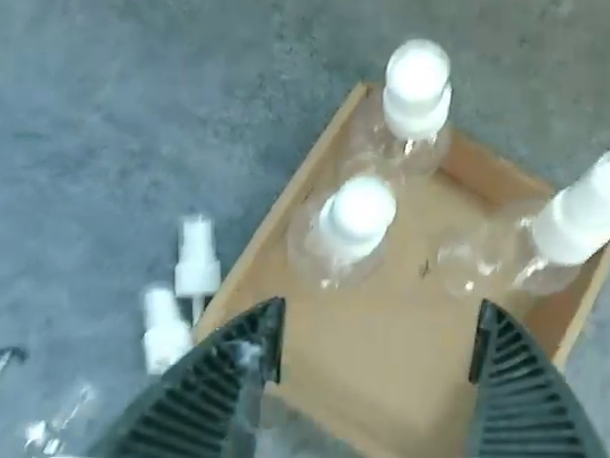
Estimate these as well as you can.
What's the range from the camera to pixel <553, 276> (mm)?
Close to 198 mm.
Please estimate how far pixel <74, 54> lies from pixel <553, 276>. Answer in mm.
274 mm
From where this photo was taken, how far away is pixel <74, 54> (mm)?
Somewhere near 300 mm.
What's the distance to pixel <165, 28> from the camera position (mm)?
I'd estimate 305 mm.
Which is farther out, pixel <60, 17> or pixel <69, 447>?
Looks like pixel <60, 17>.
need distance pixel <69, 447> to pixel <191, 30>
Answer in mm.
231 mm
Estimate the distance from the camera to pixel <191, 30>. Answer in mm.
Looks like 305 mm.
